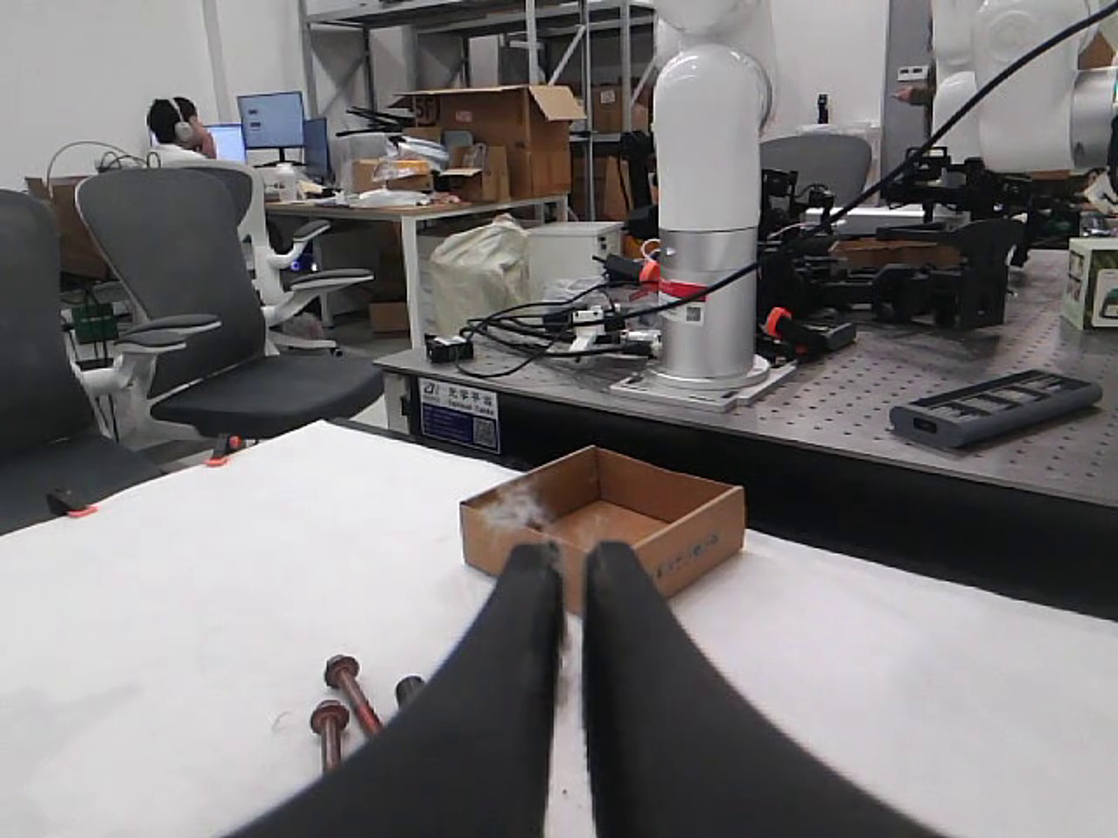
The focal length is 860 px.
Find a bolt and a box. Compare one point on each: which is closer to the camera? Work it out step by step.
Bolt: at (343, 671), depth ≈ 51.1 cm
Box: at (596, 496), depth ≈ 74.4 cm
Depths: 51.1 < 74.4
Answer: bolt
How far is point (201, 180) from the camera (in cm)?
232.9
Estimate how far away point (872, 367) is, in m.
0.920
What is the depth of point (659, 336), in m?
0.950
